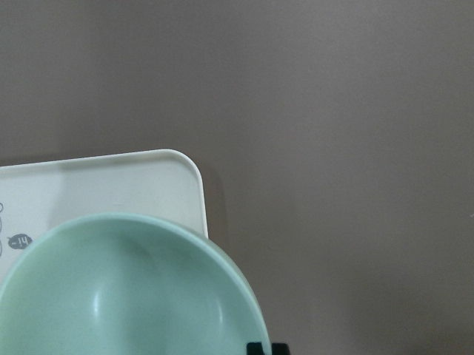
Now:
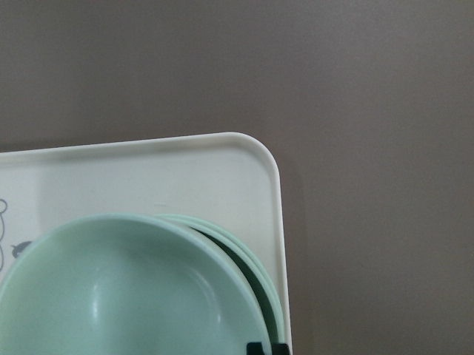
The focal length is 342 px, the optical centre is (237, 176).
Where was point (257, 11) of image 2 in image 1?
[184, 56]
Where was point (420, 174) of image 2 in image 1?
[308, 178]
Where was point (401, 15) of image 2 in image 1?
[291, 58]
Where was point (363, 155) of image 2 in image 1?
[266, 164]
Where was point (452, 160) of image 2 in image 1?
[332, 167]
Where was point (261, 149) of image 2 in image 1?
[187, 161]
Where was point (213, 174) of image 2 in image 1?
[155, 180]
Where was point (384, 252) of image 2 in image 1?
[284, 237]
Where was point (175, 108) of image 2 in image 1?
[126, 131]
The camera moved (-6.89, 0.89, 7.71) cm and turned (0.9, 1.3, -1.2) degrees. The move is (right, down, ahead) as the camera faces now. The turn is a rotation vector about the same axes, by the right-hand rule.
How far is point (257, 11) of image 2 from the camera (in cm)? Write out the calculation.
In image 1: (184, 56)
Lens distortion: small
With the camera's turn undone = (184, 56) rotated by (-0.9, -1.3, 1.2) degrees = (179, 60)
Parallax in x = 179 - 257 = -78 px
Pixels from centre = 179 - 237 = -58 px
Depth = (focal length * move right - pixels from centre * move ahead) / parallax = (342 * (-6.89) - (-58) * 7.71) / (-78) = (-2356.38 - (-447.18)) / (-78) = -1909.2 / (-78) = 24.5 cm
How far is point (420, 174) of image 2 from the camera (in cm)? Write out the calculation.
In image 1: (308, 178)
Lens distortion: small
With the camera's turn undone = (308, 178) rotated by (-0.9, -1.3, 1.2) degrees = (300, 185)
Parallax in x = 300 - 420 = -120 px
Pixels from centre = 300 - 237 = 63 px
Depth = (focal length * move right - pixels from centre * move ahead) / parallax = (342 * (-6.89) - 63 * 7.71) / (-120) = (-2356.38 - 485.73) / (-120) = -2842.11 / (-120) = 23.7 cm
